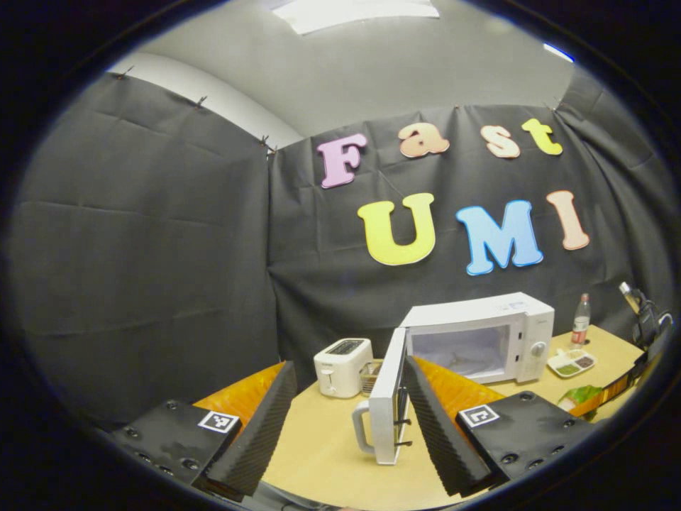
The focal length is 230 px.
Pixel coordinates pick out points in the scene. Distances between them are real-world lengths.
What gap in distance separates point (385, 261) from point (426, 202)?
0.358m

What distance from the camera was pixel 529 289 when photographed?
2.386 feet

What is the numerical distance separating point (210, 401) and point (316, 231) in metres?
1.083

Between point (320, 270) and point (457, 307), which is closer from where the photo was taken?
point (457, 307)

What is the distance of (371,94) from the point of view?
6.340 feet

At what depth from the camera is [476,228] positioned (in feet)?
2.794

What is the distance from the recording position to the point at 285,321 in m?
1.118

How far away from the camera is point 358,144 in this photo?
3.767 feet

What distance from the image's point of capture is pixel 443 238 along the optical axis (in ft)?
2.975

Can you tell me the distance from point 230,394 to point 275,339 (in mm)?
1071

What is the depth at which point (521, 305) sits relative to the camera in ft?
1.639

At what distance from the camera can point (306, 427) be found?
17.74 inches

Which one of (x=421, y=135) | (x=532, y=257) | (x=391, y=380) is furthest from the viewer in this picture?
(x=421, y=135)

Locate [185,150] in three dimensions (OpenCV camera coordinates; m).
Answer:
(-0.714, -0.551, 0.756)

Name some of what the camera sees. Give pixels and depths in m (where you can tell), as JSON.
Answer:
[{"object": "divided snack tray", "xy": [571, 363]}, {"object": "handle", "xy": [360, 426]}, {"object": "wooden table", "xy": [328, 447]}, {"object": "white toaster", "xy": [342, 365], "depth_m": 0.609}, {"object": "microwave", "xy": [491, 333], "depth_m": 0.595}, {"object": "bottle", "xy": [581, 319]}]

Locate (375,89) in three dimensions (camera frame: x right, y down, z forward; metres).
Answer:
(0.376, -2.098, 1.842)

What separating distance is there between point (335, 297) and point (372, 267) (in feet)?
0.761

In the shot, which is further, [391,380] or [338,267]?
[338,267]
